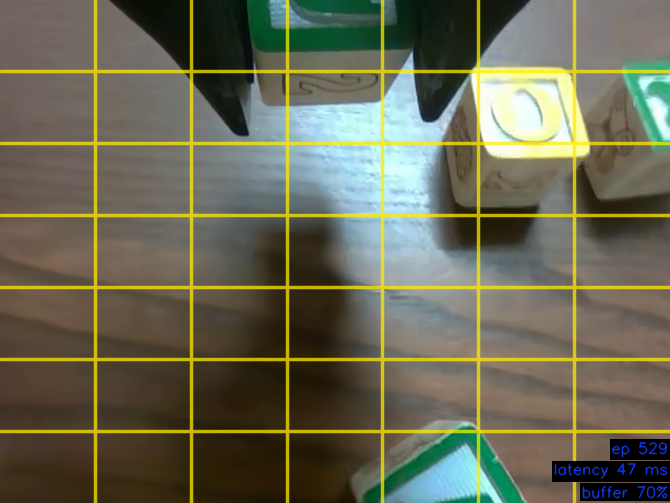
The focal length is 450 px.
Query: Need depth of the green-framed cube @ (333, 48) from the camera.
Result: That's 76 mm.
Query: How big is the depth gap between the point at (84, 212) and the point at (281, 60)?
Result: Something like 63 mm.
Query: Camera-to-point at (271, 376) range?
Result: 127 mm or so.
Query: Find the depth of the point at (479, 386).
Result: 127 mm, roughly.
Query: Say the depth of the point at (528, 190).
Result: Somewhere near 138 mm.
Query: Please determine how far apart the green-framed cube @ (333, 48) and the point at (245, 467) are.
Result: Roughly 103 mm.
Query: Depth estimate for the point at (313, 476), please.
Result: I'd say 118 mm.
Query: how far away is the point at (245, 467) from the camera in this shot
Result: The depth is 119 mm.
